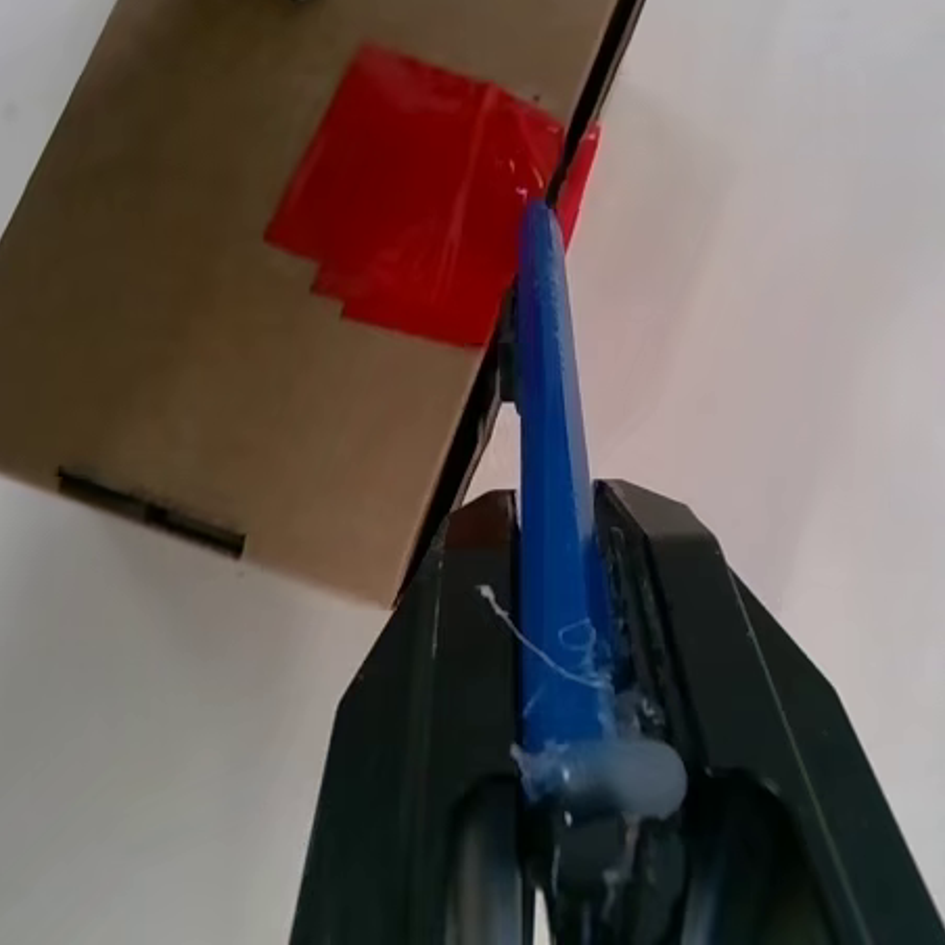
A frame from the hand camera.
Hey, how wide's the red tape at x=419, y=195?
Answer:
3.8 cm
What depth would a depth sensor at the camera report for the blue cutter at x=552, y=486?
Answer:
8.0 cm
Let me know the depth of the red tape at x=419, y=195.
Answer:
13.5 cm
